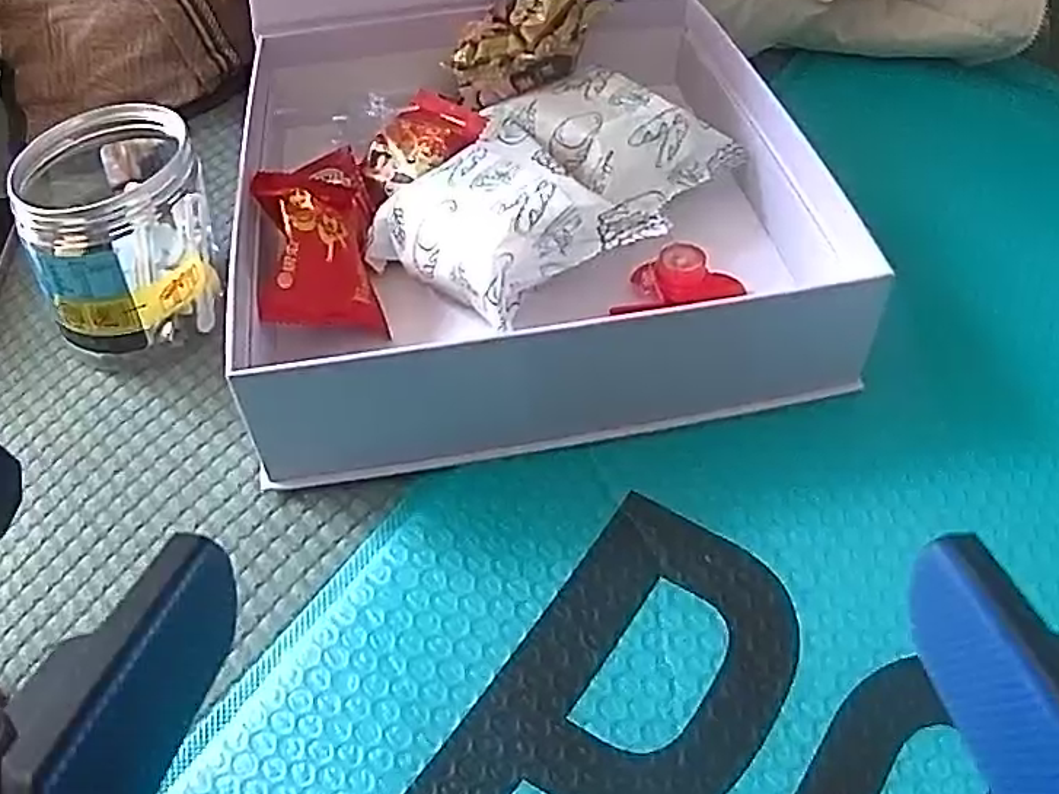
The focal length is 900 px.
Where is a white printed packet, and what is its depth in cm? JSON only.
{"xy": [494, 219], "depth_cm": 31.6}
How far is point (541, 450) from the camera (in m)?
0.313
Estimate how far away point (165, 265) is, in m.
0.313
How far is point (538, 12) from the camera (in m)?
0.378
